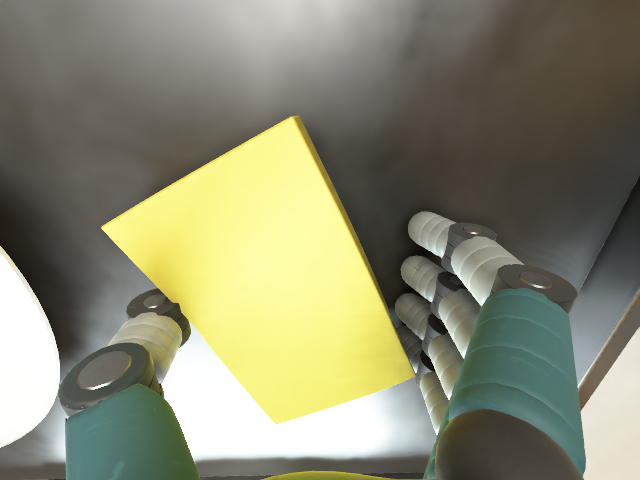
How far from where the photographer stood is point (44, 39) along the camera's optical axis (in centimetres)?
9.9

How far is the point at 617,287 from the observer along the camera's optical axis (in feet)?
0.446

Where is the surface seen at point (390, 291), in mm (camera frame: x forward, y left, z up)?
(152, -39, -28)

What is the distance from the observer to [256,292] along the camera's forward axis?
112mm

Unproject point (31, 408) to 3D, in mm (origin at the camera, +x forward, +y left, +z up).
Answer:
(163, 170, -100)

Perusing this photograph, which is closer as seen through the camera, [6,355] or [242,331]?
[242,331]

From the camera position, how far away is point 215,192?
0.094 m

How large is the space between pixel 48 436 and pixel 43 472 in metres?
0.056

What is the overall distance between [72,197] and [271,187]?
0.330 ft

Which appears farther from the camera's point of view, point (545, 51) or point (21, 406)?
point (21, 406)

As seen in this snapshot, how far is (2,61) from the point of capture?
0.102 m

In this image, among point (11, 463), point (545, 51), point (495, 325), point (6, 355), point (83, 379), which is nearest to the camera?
point (495, 325)

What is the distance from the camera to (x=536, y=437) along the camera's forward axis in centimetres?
3.8

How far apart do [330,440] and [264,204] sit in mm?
207

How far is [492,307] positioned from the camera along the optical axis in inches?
2.63

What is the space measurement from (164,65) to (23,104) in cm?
5.9

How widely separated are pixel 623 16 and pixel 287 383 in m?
0.199

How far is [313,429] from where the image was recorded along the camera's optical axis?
20.7cm

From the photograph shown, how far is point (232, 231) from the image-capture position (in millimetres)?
100

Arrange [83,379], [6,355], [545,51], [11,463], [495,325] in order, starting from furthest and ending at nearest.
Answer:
[11,463] > [6,355] > [545,51] > [83,379] > [495,325]

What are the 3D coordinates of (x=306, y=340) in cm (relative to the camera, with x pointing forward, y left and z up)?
(12.2, 0.6, -4.5)

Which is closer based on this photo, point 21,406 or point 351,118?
point 351,118

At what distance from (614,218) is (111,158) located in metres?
0.235
